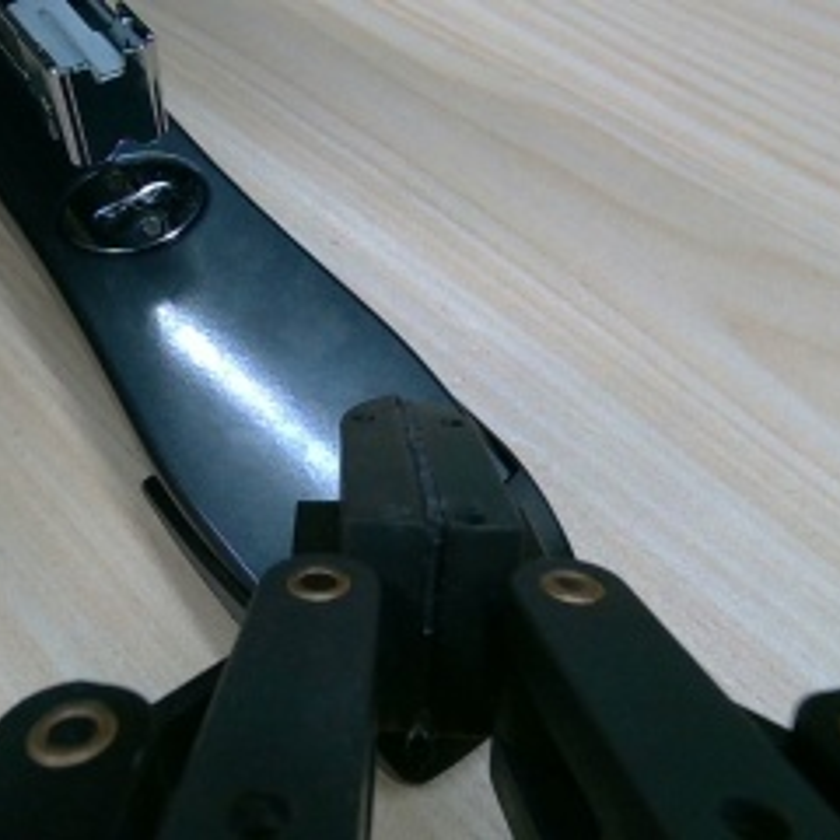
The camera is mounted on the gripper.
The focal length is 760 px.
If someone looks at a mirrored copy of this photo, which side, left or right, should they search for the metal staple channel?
right
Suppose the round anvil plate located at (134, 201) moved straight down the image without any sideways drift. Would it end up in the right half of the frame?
no
